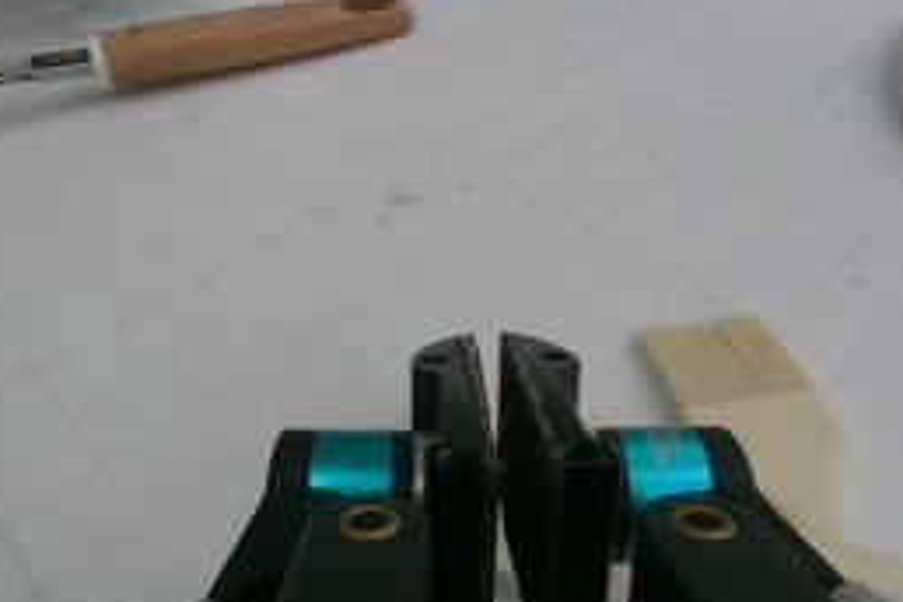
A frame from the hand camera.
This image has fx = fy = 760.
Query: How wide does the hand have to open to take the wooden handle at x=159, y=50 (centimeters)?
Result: 2.1 centimeters
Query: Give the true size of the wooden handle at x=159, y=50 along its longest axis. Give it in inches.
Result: around 4.7 inches
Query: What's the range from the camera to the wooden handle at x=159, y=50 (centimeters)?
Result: The camera is 27.4 centimeters from the wooden handle at x=159, y=50.
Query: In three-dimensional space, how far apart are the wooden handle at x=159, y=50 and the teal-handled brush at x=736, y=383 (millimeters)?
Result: The distance is about 228 millimeters.
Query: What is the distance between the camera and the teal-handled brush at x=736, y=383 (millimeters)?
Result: That's 168 millimeters.
